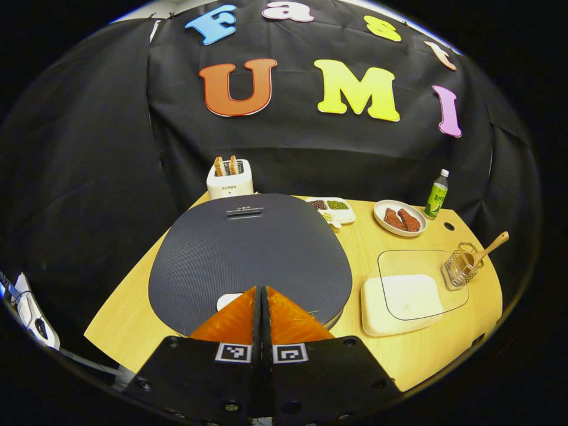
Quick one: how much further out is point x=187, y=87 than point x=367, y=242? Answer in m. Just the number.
0.084
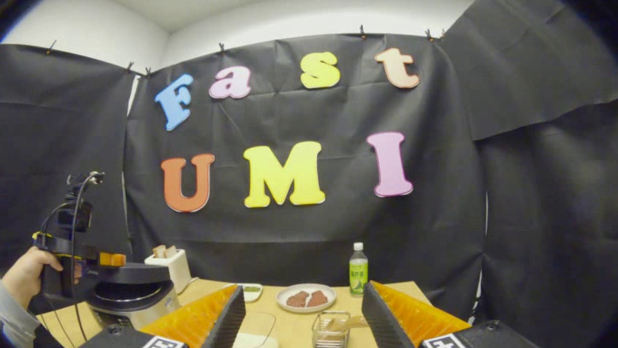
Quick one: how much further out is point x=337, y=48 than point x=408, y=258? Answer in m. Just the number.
0.211
